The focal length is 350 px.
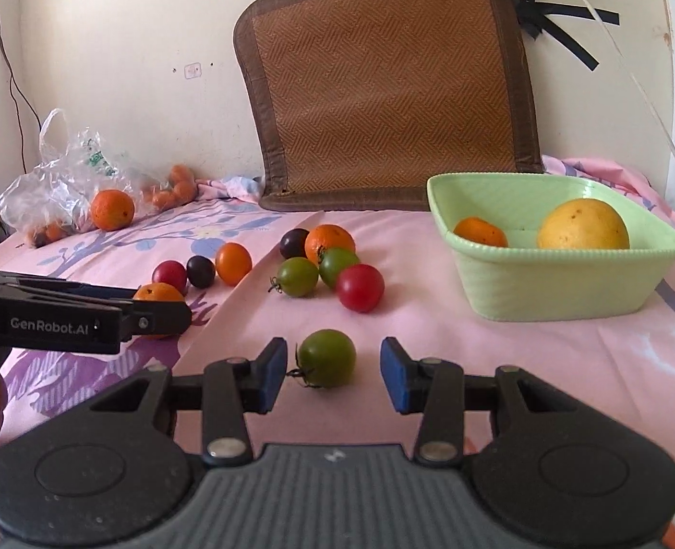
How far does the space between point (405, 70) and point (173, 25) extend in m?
0.390

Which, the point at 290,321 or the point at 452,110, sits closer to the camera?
the point at 290,321

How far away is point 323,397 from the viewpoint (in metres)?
0.164

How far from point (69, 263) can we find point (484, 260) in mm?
441

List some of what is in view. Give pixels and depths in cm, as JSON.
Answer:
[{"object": "orange", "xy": [480, 232], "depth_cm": 22.4}, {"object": "green tub", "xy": [509, 289], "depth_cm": 17.6}, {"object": "yellow fruit", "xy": [583, 225], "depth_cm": 16.8}, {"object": "green tomato", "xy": [329, 357], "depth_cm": 16.2}, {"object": "plastic bag", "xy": [67, 169], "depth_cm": 47.0}]

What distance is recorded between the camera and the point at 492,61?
14.02 inches

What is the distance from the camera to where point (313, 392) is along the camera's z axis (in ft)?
0.548

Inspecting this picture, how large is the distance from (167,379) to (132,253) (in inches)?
13.14

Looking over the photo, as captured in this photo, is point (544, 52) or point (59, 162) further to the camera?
point (59, 162)

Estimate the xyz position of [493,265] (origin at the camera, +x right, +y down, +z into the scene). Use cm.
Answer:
(7.8, -0.4, 16.8)

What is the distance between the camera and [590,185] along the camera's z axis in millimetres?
265

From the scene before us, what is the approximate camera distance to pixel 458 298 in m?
0.222

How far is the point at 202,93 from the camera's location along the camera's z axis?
494 millimetres

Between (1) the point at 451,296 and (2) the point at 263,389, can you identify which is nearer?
(2) the point at 263,389

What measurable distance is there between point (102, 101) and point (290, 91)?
416mm

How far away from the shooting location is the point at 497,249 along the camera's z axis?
16.1cm

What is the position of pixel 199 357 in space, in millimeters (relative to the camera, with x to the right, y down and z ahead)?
(-77, 47, 189)

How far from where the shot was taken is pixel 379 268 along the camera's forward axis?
0.874ft
